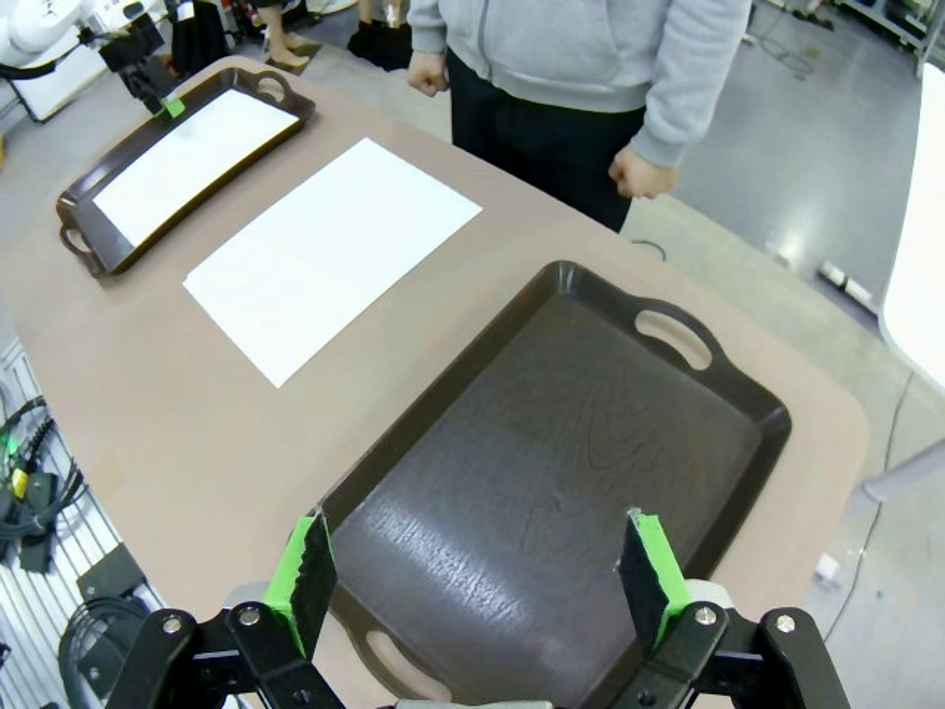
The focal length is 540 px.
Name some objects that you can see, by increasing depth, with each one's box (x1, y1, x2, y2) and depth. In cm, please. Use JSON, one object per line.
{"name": "dark brown serving tray", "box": [323, 263, 790, 708], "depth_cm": 42.9}
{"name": "white paper sheet", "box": [185, 139, 481, 387], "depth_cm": 55.7}
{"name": "dark brown serving tray", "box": [56, 68, 315, 278], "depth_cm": 62.0}
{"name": "white paper sheet", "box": [93, 90, 298, 247], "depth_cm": 69.2}

